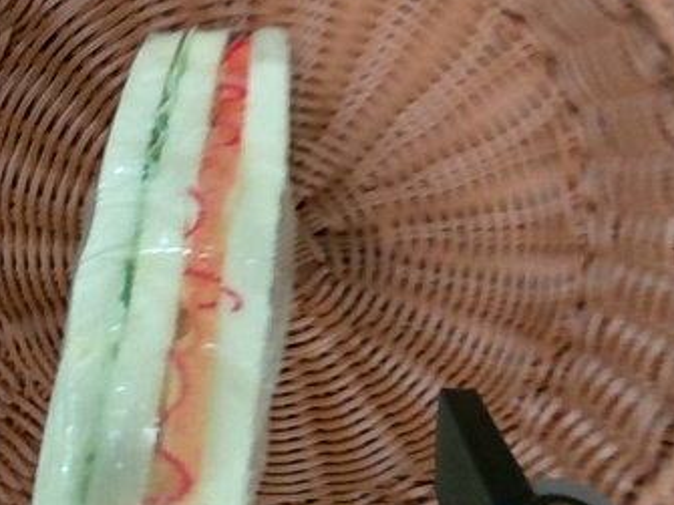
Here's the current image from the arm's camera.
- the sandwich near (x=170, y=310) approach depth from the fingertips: 0.03 metres
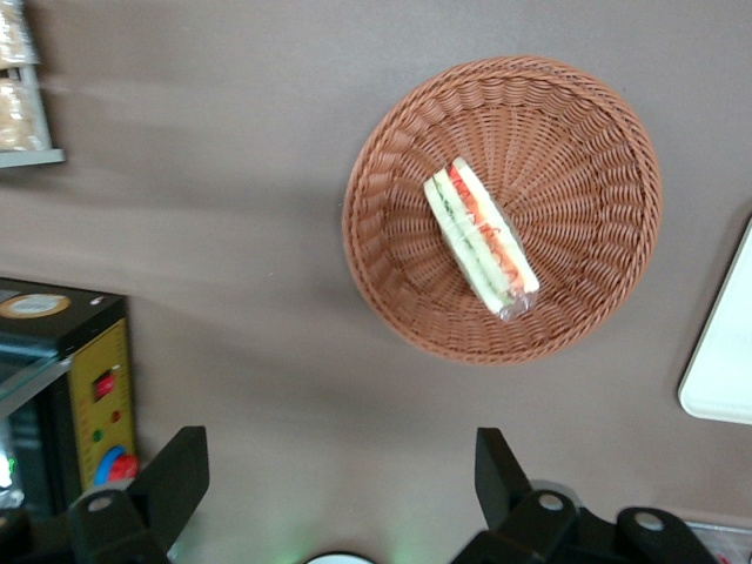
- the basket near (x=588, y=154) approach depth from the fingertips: 0.30 metres
